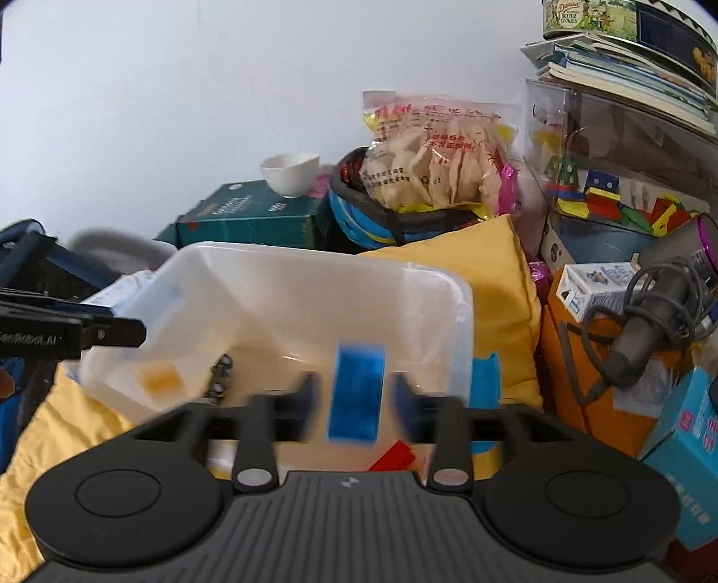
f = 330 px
1. From where the camera stands, is the spot at (x=524, y=424) or the car seen at (x=220, y=374) closer?
the spot at (x=524, y=424)
2. dist the orange box seen at (x=584, y=368) to the blue brick seen at (x=356, y=398)? Roughly is fine.
0.26 m
3. Given the orange box seen at (x=584, y=368) and the spot at (x=481, y=428), return the one farther from the camera.
the orange box seen at (x=584, y=368)
